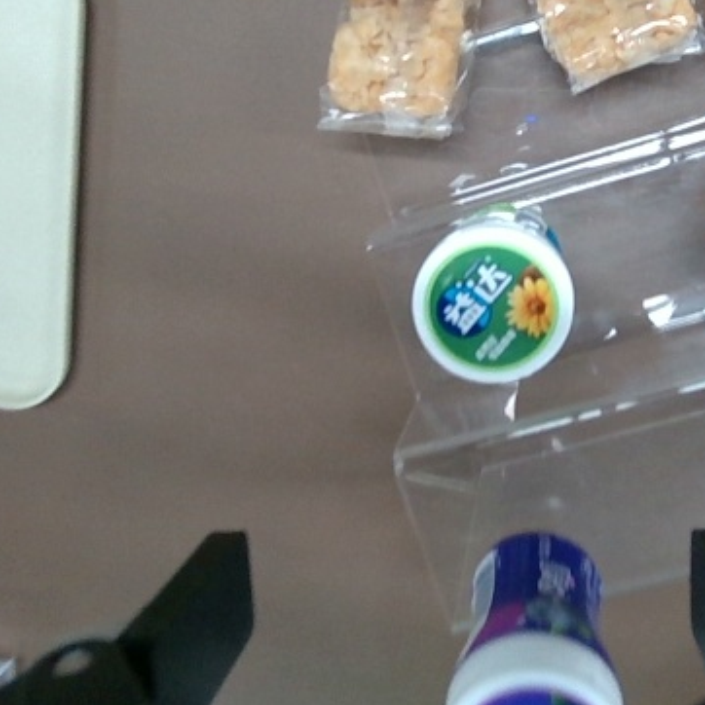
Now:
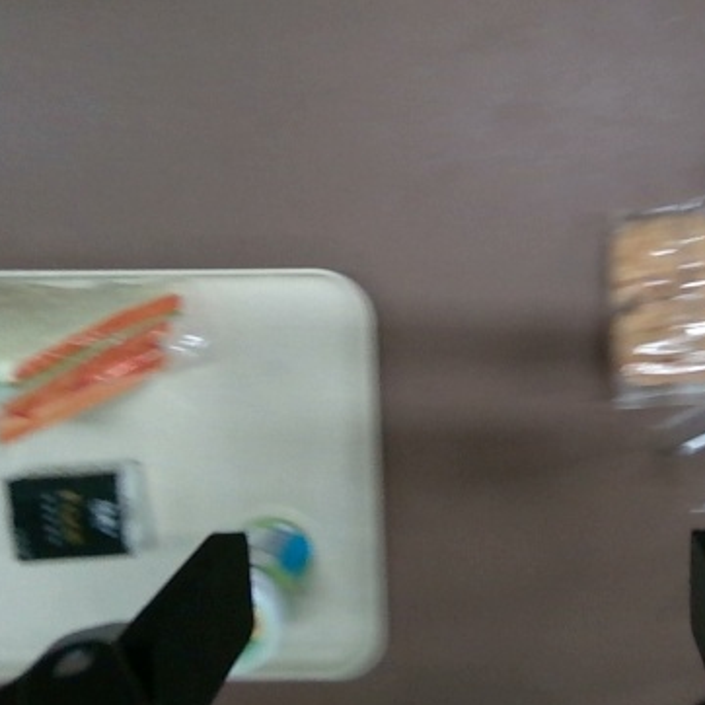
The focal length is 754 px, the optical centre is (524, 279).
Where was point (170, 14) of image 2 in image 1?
out of view
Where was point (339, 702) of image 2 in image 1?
[17, 437]
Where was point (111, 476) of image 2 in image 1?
out of view
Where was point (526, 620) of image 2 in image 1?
[225, 381]
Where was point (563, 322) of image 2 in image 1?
[302, 47]
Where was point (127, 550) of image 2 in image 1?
out of view
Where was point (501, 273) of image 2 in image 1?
out of view
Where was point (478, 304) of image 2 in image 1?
[208, 10]
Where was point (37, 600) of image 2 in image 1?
out of view
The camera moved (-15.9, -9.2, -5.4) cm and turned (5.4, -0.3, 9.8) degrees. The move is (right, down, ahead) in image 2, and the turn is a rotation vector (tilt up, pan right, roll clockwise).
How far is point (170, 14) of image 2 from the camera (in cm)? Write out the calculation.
Match in image 1: out of view, so can't triangulate
Depth ≈ 45.5 cm
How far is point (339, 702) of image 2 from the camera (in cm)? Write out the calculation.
Match in image 1: (17, 437)
Lens distortion: too large to triangulate
Depth ≈ 49.4 cm
